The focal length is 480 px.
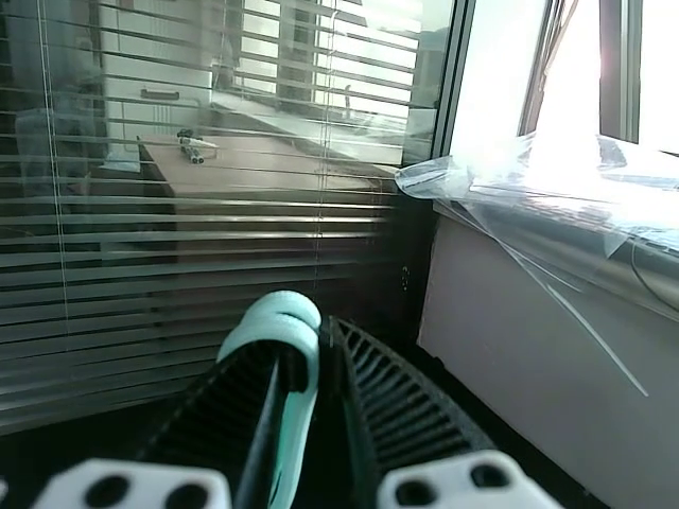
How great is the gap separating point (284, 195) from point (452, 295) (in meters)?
0.295

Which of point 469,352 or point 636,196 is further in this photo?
point 469,352

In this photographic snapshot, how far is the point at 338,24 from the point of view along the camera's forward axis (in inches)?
23.38

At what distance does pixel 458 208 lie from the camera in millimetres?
592

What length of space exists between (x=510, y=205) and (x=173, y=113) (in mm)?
399

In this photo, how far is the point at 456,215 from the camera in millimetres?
648

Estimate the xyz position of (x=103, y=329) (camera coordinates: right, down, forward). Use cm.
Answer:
(-30.7, 9.2, 59.4)

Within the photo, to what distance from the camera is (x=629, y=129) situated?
2.716 feet

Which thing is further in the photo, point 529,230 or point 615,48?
point 615,48

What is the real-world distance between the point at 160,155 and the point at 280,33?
201mm

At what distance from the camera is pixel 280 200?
2.131 feet

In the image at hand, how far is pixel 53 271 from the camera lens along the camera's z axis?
54.2cm

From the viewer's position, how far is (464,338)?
2.370 feet

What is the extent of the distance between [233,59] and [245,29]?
3.6cm

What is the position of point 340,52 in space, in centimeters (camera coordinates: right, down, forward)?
(-1.5, -25.7, 61.0)

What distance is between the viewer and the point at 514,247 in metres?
0.523

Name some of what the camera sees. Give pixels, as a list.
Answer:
- pale teal pen (278, 323)
